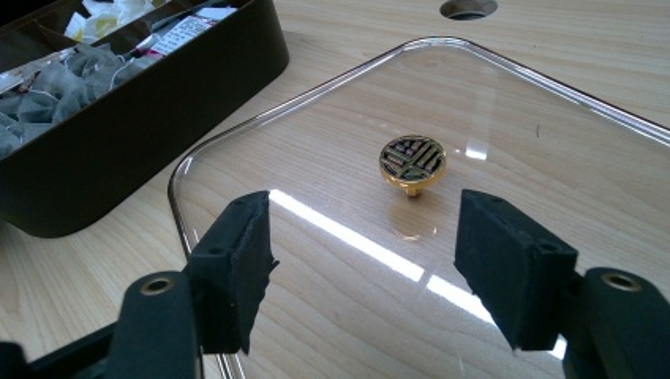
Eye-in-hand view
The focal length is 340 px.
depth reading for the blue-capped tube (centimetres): not in frame
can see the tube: NO
distance camera to the lid knob (centimetres): 17
